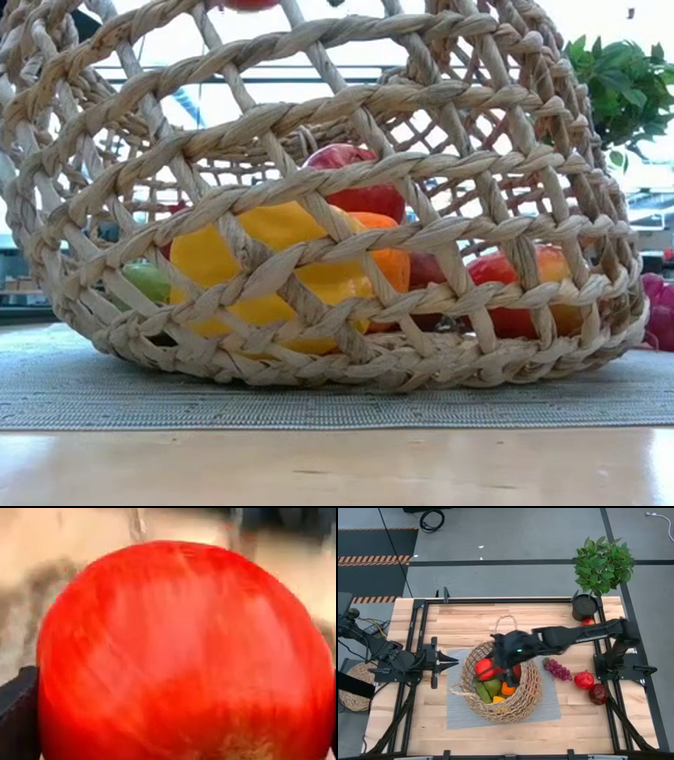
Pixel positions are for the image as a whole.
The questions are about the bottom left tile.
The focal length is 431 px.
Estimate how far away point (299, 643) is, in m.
0.09
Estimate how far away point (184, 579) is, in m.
0.09
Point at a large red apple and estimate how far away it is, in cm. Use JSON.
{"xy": [184, 688], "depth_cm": 7.9}
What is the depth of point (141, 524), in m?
0.22
